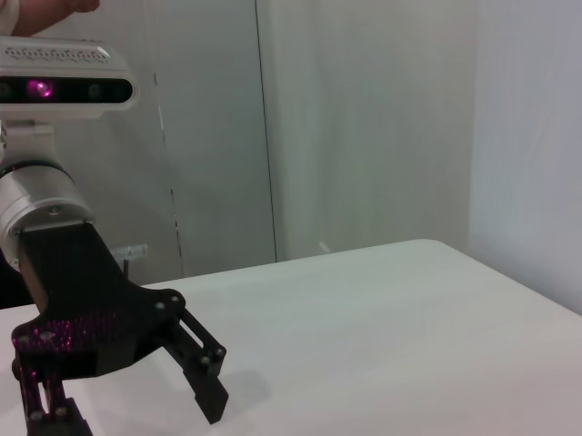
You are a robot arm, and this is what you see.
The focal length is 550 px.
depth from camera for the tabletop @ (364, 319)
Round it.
It's roughly 56 cm from the lens.

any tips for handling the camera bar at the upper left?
Hold it by its casing and keep fingers off the dark front window.

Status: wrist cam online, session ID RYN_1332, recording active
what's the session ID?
RYN_1332

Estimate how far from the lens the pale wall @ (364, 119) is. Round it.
Its depth is about 121 cm.

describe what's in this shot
A robot arm with a black gripper and a camera bar is at the left, over a white tabletop with pale walls behind.

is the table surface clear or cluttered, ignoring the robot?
The visible part of the table is clear.

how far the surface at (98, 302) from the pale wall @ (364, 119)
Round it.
Just about 98 cm.

